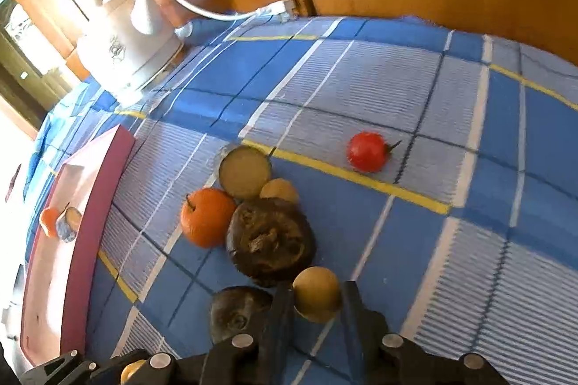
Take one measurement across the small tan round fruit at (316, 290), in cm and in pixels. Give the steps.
Real span ~ 2.6 cm
Edges: (316, 266), (316, 322)
Span in pixels = 322 - 266 = 56 px
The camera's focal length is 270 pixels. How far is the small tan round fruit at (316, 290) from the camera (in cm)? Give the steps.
Depth = focal length * real span / span in pixels = 270 * 2.6 / 56 = 12.5 cm
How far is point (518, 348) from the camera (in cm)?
10.3
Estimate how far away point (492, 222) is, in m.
0.135
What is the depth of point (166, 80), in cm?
32.0
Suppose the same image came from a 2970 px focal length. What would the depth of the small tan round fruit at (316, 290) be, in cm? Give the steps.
Depth = focal length * real span / span in pixels = 2970 * 2.6 / 56 = 137.9 cm
